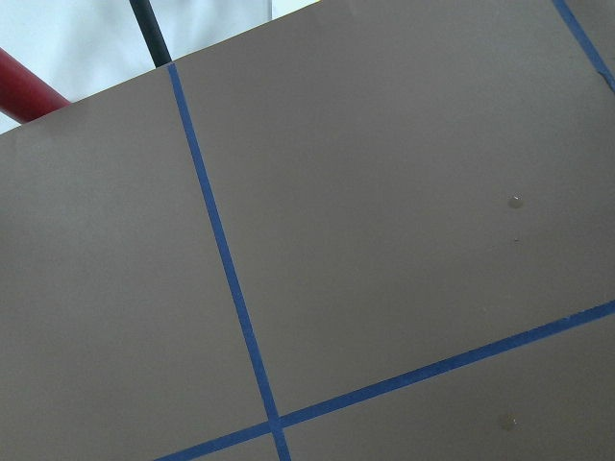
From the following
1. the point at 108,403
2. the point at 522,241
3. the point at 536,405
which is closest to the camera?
the point at 536,405

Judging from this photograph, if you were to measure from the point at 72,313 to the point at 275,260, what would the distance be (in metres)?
0.21

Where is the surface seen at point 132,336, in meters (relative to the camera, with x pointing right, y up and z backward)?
(-0.172, -0.101, -0.438)

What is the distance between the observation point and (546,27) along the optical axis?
44.4cm

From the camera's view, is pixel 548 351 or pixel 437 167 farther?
pixel 437 167

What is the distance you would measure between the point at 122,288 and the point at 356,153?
0.27 metres

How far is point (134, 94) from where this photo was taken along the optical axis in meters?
0.50

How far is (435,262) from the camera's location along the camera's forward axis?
1.339 ft

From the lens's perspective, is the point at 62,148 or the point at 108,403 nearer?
the point at 108,403

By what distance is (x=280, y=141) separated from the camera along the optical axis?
461 mm

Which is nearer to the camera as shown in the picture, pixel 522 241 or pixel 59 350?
pixel 522 241

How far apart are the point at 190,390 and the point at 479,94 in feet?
1.30

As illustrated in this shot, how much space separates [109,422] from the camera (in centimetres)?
42.2

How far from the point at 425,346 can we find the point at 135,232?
30.6 cm

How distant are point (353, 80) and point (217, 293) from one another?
258mm

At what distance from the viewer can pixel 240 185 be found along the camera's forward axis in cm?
45.7

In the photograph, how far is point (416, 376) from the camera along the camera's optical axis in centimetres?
38.8

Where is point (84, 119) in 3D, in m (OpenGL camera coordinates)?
(-0.254, 0.129, -0.506)

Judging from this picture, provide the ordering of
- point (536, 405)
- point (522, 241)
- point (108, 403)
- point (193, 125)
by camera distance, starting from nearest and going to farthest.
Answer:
1. point (536, 405)
2. point (522, 241)
3. point (108, 403)
4. point (193, 125)

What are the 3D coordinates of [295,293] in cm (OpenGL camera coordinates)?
(-1.2, -5.7, -42.2)

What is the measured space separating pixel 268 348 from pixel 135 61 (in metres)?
0.45

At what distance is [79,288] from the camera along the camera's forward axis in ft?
1.50

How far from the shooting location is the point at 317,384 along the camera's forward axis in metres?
0.40
